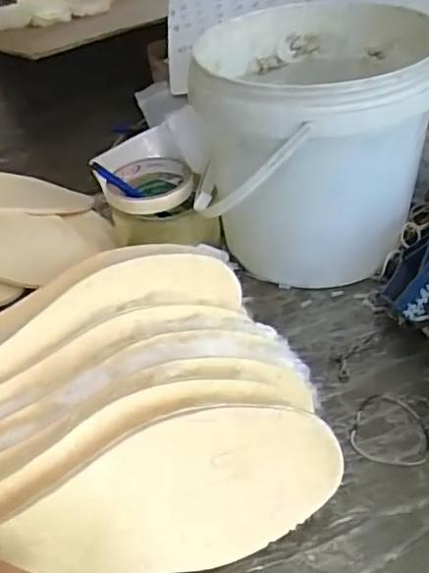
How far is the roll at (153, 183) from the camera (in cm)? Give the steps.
Edges: (103, 194), (193, 177)
True span ≈ 9.2 cm
Apparent span = √((193 − 103)² + (194 − 177)²) = 92 px
Focal length ≈ 600 px
Distance from the camera = focal length × true span ÷ apparent span = 600 × 9.2 ÷ 92 = 60.0 cm
